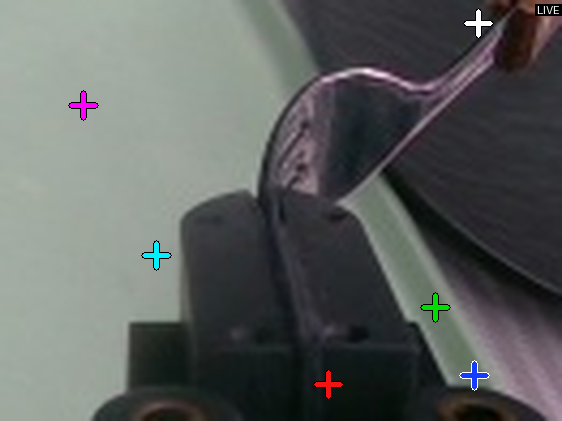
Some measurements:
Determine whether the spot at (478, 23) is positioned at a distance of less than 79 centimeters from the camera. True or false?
True
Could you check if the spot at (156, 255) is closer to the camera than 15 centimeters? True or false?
False
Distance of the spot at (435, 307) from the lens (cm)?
27.9 centimeters
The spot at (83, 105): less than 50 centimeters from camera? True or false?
True
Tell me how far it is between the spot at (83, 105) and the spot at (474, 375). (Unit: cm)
13.8 centimeters
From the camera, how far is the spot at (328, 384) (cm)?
8.4 centimeters
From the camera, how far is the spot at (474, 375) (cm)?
27.1 centimeters
